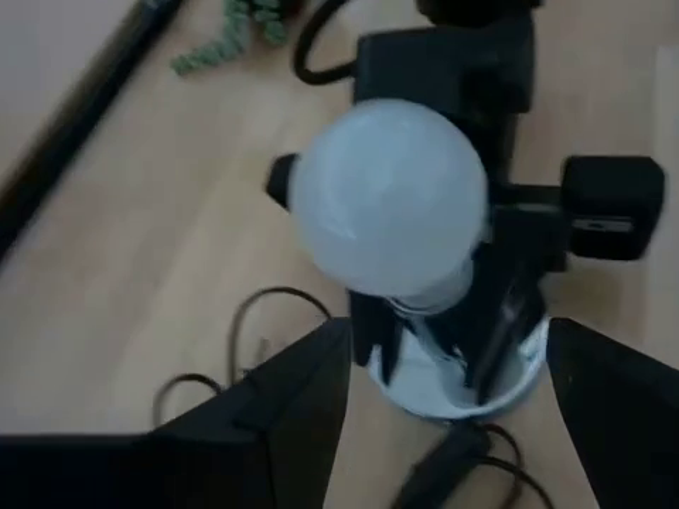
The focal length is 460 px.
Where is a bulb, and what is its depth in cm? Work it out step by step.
Pixel: (388, 184)
Edge pixels: (322, 132), (460, 270)
Apparent size = sqrt((460 - 322)^2 + (270 - 132)^2) = 195 px
True size ≈ 5.1 cm
Distance from the camera = focal length * true size / apparent size = 460 * 5.1 / 195 = 12.0 cm
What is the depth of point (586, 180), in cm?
19.0
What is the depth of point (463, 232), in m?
0.117
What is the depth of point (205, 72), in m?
0.435
